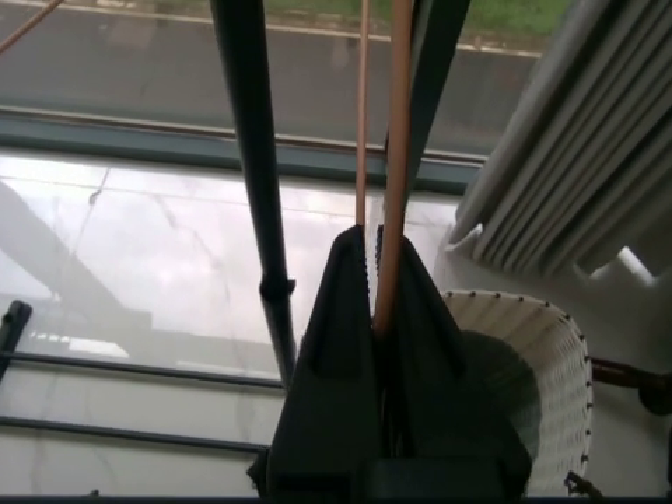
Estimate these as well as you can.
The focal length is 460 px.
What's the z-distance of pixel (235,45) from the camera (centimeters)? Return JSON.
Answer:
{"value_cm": 19.5}
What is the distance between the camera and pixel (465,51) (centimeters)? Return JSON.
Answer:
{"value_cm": 103.9}
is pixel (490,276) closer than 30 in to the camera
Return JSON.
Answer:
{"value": false}
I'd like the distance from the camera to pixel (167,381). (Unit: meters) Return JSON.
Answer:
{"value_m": 1.068}
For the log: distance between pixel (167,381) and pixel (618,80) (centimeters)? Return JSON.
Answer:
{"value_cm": 109.6}
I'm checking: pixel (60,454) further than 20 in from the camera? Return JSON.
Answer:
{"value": true}
